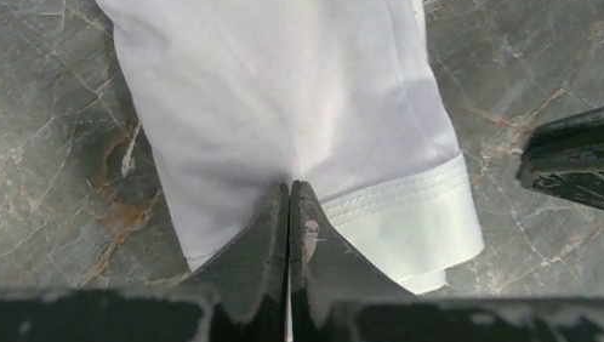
Is it pixel column 328, row 214 or pixel column 1, row 24 that's closer to the camera? Answer: Pretty sure it's pixel column 1, row 24.
Determine the distance from pixel column 382, row 89 to pixel column 451, row 239. Answer: They're about 51 mm apart.
Measure pixel column 328, row 214 to pixel column 6, row 150, straight line. Answer: About 89 mm.
Need to know the nearer one: pixel column 535, row 149 or pixel column 451, row 239. Answer: pixel column 535, row 149
Which is at a greater distance from the camera, pixel column 382, row 89 or pixel column 539, row 167? Answer: Probably pixel column 382, row 89.
